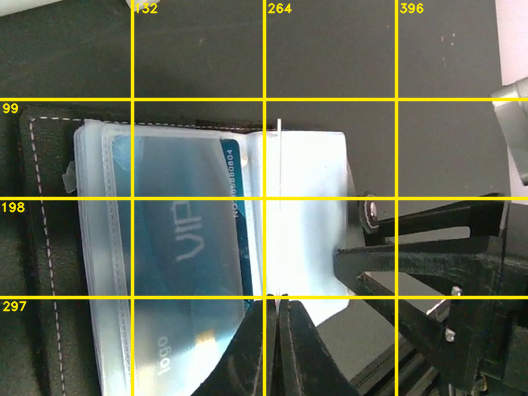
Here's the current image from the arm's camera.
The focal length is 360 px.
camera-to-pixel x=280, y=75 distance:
7.2 in
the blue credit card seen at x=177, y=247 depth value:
4.9 in
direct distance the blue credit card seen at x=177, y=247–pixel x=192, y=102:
2.3 in
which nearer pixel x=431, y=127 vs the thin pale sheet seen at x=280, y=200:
the thin pale sheet seen at x=280, y=200
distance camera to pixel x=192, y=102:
5.7 in
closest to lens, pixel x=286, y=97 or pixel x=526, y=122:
pixel x=526, y=122
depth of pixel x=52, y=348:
4.2 in
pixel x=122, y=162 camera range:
4.4 in
